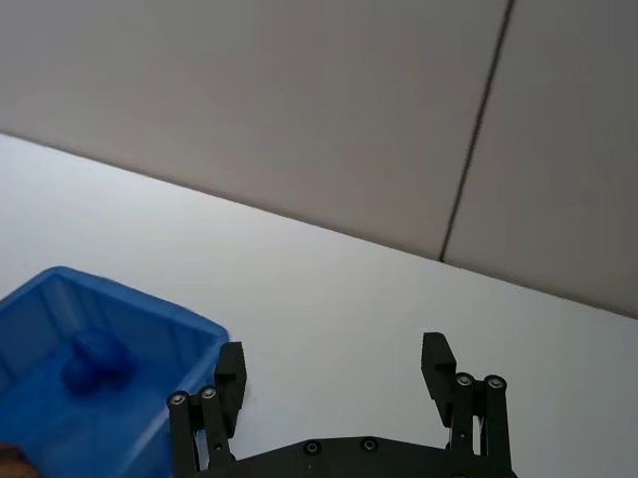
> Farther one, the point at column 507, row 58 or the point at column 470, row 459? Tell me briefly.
The point at column 507, row 58, I'd say.
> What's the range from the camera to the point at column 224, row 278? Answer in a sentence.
The depth is 0.455 m.
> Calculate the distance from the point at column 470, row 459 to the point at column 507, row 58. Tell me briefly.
Roughly 0.346 m.
